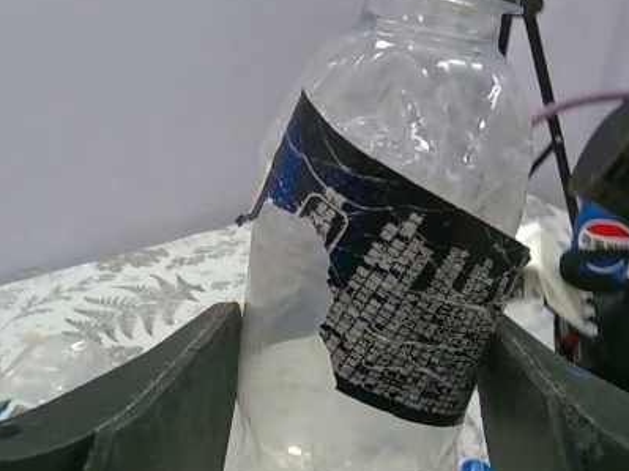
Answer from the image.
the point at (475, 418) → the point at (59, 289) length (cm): 43.9
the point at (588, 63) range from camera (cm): 82.7
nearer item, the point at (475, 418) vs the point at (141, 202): point at (475, 418)
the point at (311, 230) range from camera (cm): 10.7
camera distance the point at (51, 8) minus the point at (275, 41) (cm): -15.0
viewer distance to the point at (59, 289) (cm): 66.1
